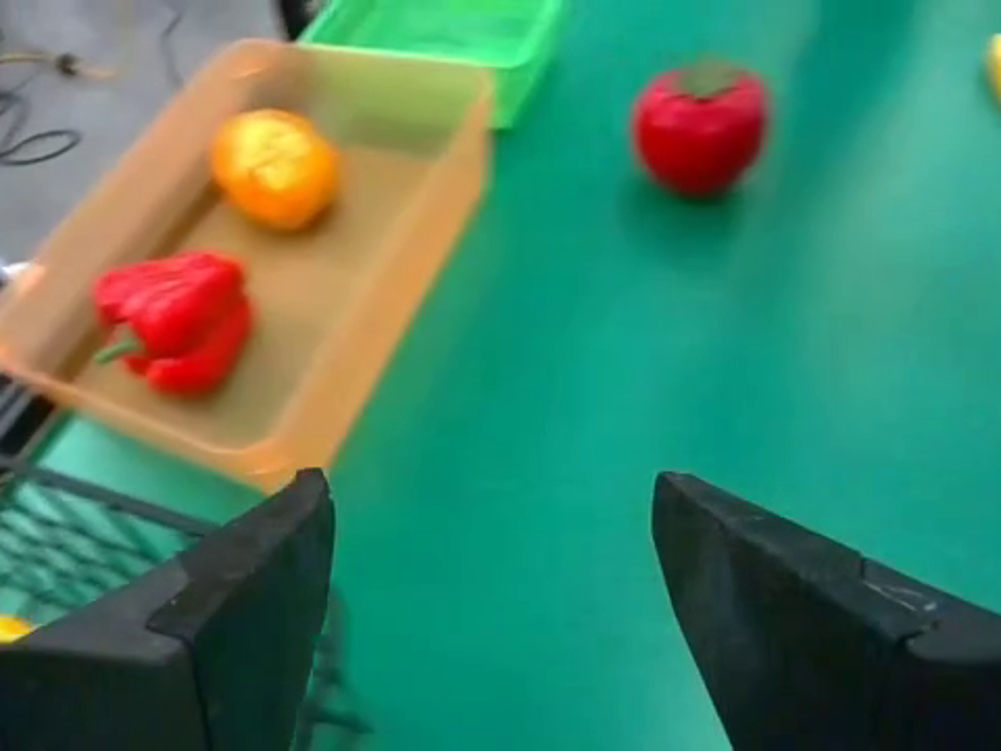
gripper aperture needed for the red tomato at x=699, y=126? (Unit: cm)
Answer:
The width of the red tomato at x=699, y=126 is 6.7 cm.
